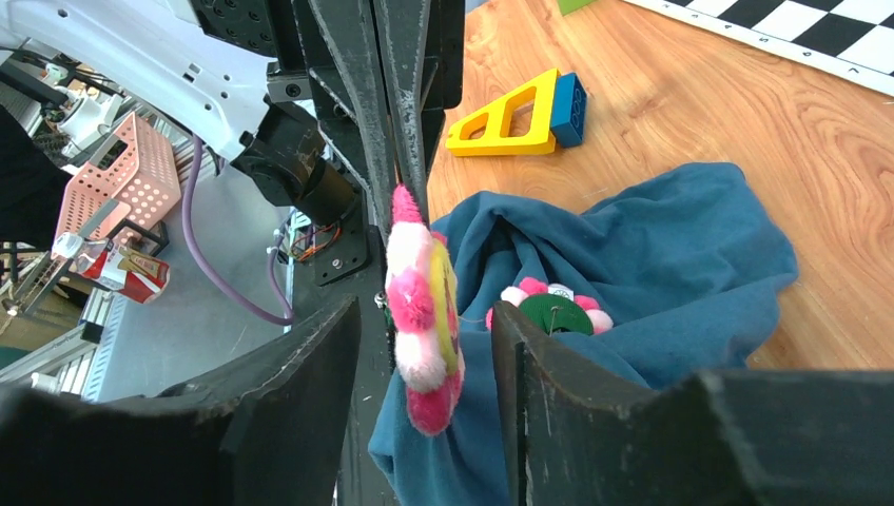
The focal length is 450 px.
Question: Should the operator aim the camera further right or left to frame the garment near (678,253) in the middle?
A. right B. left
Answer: A. right

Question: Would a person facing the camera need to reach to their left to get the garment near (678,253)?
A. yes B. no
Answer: A. yes

